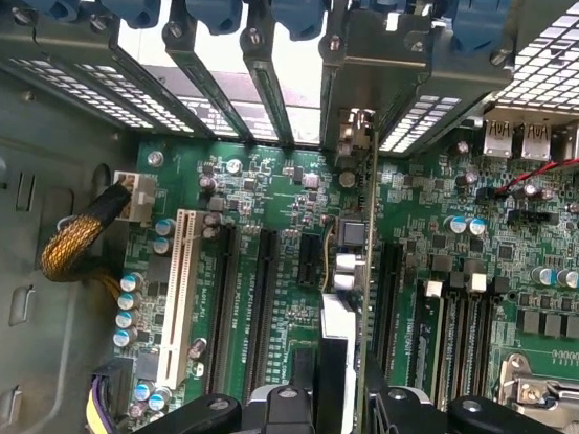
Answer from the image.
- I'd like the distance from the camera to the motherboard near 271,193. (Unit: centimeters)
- approx. 21.2 cm
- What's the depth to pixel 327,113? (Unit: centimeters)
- approx. 14.7 cm
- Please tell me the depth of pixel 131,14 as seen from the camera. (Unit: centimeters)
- approx. 9.7 cm
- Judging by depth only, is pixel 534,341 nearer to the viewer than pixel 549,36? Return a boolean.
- false
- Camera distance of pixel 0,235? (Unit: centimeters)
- approx. 14.3 cm
